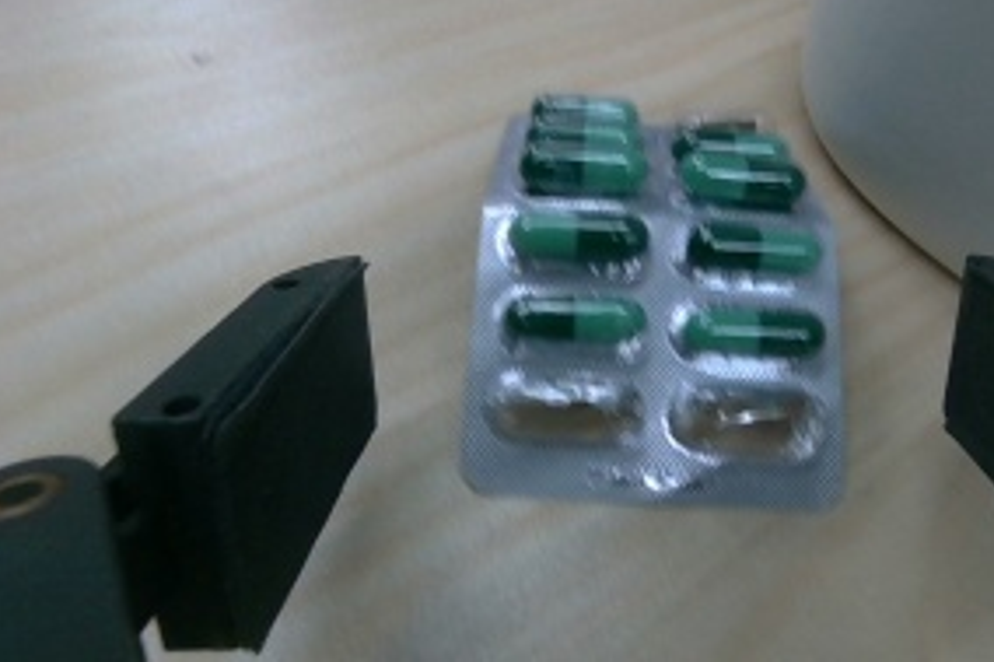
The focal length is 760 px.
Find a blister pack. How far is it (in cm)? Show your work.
Location: (656, 397)
Edges: (477, 296), (837, 305)
Size in the image = sqrt((837 - 477)**2 + (305 - 296)**2) = 360 px
True size ~ 5.6 cm
Depth = focal length * true size / size in the image = 760 * 5.6 / 360 = 11.8 cm
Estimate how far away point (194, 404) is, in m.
0.064
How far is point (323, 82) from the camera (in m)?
0.161
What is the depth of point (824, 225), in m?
0.125
